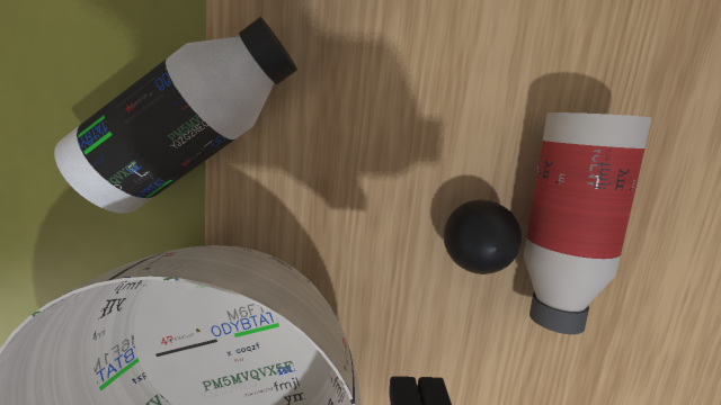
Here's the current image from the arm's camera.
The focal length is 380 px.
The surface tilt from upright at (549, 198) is 22 deg.
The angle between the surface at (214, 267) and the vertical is 4 deg.
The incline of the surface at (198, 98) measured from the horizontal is 10 deg.
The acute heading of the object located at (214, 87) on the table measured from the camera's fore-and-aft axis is 56 deg.
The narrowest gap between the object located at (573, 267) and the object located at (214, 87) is 5.3 inches.
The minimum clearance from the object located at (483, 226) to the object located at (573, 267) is 0.2 inches.
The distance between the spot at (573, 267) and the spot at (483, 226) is 2.0 inches.
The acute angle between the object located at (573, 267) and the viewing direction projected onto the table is 3 deg.
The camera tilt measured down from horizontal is 77 deg.
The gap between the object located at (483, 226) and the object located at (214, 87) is 4.6 inches.
